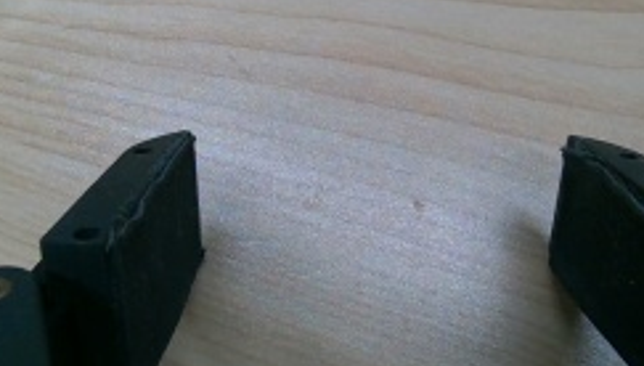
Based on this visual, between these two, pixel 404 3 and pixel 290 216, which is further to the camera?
pixel 404 3

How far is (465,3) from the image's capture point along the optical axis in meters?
0.132

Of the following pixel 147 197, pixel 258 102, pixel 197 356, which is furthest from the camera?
pixel 258 102

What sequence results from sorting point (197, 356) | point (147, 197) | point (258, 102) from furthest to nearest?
point (258, 102) → point (197, 356) → point (147, 197)

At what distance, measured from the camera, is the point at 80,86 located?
123 millimetres

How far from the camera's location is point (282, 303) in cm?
10.2

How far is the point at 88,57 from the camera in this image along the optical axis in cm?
12.6

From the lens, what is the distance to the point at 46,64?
125mm

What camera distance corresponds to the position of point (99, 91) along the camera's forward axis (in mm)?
122

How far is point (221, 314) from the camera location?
102 mm

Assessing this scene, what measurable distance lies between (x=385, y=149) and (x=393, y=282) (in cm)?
2.7

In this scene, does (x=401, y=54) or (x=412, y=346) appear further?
(x=401, y=54)

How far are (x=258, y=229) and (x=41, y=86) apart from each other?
58mm

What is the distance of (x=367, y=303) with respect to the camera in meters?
0.102

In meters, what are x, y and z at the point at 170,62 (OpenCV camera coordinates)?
(-0.033, -0.026, 0.125)

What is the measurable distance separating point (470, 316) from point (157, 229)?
0.057 m

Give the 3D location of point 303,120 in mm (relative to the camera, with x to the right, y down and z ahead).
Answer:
(-4, -13, 119)

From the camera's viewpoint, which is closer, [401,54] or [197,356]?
[197,356]

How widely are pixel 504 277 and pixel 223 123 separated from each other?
62 millimetres

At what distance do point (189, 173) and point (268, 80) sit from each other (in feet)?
0.137

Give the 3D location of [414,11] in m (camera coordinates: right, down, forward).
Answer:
(0.021, -0.040, 0.131)

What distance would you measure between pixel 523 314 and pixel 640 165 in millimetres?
35

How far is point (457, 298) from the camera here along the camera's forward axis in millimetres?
103
